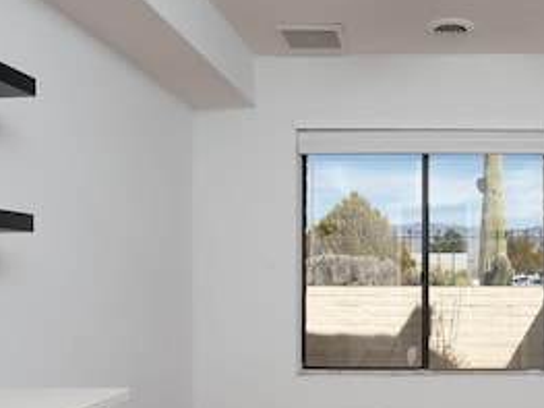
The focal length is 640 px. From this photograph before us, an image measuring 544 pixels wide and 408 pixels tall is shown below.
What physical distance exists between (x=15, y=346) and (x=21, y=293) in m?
0.18

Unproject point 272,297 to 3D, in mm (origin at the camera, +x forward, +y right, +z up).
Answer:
(3783, 16, -547)

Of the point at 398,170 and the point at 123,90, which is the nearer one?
the point at 123,90

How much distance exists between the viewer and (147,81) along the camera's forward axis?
3385mm

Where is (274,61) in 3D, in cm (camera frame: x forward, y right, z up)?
(391, 4, 82)

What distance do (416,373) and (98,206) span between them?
1.92m

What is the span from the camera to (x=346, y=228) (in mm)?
3823

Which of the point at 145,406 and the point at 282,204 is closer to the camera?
the point at 145,406

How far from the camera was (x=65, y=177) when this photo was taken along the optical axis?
104 inches

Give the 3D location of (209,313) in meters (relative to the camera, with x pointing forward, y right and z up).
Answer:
(3.86, -0.34, -0.65)

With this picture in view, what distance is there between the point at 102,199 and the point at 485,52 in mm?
2190

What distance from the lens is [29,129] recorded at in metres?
2.44

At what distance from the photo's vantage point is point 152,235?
3358 mm

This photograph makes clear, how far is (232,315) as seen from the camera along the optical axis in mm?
3827

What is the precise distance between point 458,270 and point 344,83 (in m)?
1.29

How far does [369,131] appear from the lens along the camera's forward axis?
12.3 ft

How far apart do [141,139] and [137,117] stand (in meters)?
0.11

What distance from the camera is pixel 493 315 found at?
3569mm

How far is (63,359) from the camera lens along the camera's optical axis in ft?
8.42

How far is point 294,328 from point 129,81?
61.7 inches
